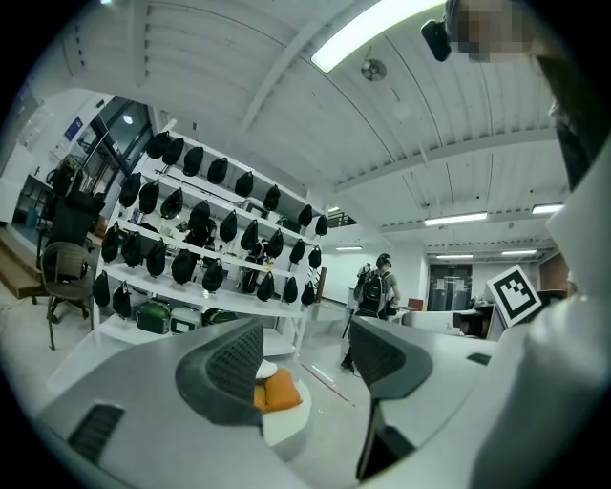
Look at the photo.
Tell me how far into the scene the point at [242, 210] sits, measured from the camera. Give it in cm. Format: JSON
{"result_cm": 118.7}
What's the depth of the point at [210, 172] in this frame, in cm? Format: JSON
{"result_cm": 97.9}
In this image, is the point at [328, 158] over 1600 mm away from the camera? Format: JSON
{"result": true}
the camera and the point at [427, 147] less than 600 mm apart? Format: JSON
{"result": false}
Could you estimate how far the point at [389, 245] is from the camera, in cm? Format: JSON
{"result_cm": 438.5}
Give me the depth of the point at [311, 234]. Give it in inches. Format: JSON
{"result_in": 79.7}
